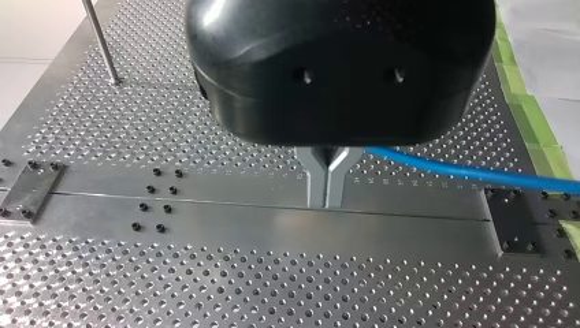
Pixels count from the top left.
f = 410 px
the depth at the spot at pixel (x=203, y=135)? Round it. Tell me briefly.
Somewhere near 63cm.
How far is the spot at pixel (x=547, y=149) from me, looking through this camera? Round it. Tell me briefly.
Its depth is about 62cm.
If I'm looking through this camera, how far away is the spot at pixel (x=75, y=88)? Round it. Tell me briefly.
It's about 69cm away.
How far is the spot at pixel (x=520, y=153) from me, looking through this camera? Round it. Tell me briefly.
About 62cm.
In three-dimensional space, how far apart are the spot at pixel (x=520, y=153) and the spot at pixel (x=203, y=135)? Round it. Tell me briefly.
The distance is about 47cm.
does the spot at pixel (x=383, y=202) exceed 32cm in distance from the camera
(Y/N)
Y
